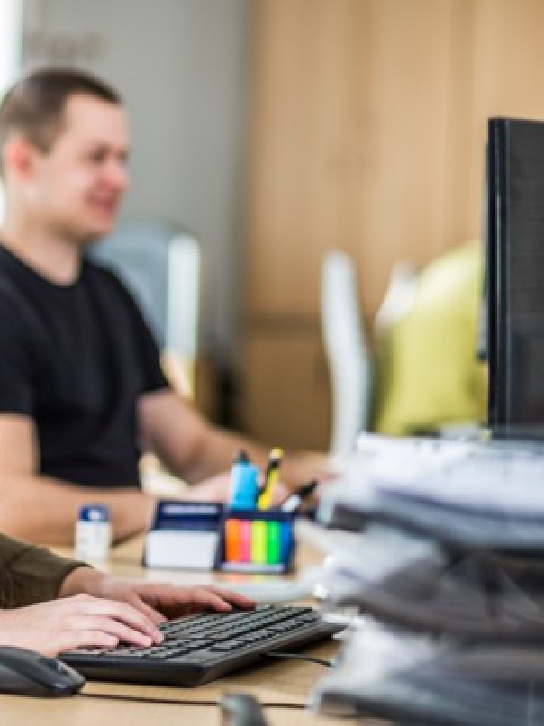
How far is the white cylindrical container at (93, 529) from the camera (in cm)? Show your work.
Opposite edges: (93, 503), (93, 562)
Real size across the line of sight ≈ 6.4 cm
Size in the image = 562 − 503 = 59 px
Focal length ≈ 2330 px
Depth = focal length × real size / size in the image = 2330 × 6.4 / 59 = 252.7 cm
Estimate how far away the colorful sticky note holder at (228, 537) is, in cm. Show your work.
Opposite edges: (146, 535), (295, 542)
Real size across the line of sight ≈ 15.9 cm
Size in the image = √((295 − 146)² + (542 − 535)²) = 149 px
Depth = focal length × real size / size in the image = 2330 × 15.9 / 149 = 248.6 cm
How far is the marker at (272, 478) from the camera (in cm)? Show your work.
Opposite edges: (277, 447), (262, 510)
Real size across the line of sight ≈ 7.2 cm
Size in the image = √((277 − 262)² + (510 − 447)²) = 65 px
Depth = focal length × real size / size in the image = 2330 × 7.2 / 65 = 258.1 cm
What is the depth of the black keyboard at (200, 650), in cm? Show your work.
Opposite edges: (85, 678), (315, 609)
Real size across the line of sight ≈ 19.4 cm
Size in the image = √((315 − 85)² + (678 − 609)²) = 240 px
Depth = focal length × real size / size in the image = 2330 × 19.4 / 240 = 188.3 cm
